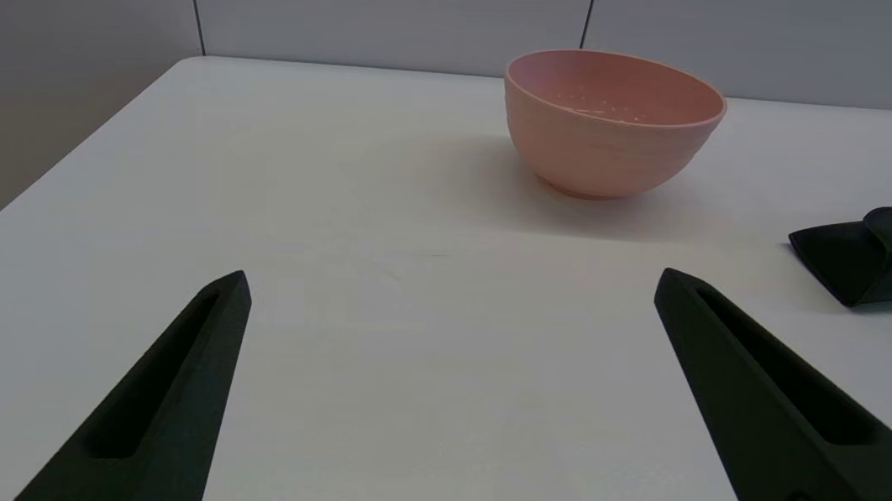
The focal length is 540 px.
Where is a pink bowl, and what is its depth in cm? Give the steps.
Location: (637, 141)
Edges: (508, 123), (717, 123)
Apparent span = 717 - 508 = 209 px
Actual span: about 12.6 cm
Distance from the camera = focal length * actual span / apparent span = 540 * 12.6 / 209 = 32.6 cm
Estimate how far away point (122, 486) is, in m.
0.068
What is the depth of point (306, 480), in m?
0.213
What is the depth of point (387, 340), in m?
0.275
